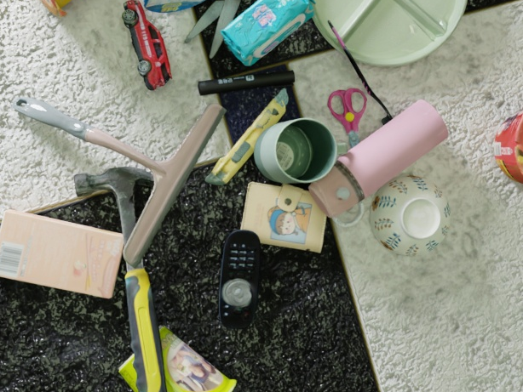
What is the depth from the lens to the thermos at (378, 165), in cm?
105.3
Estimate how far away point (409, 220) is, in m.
1.043
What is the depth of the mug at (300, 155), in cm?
102.4
